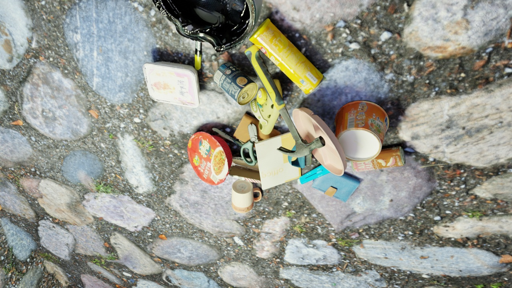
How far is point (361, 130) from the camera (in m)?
0.96
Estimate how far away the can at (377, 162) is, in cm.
109.0
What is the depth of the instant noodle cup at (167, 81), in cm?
112.9
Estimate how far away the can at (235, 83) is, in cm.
103.0
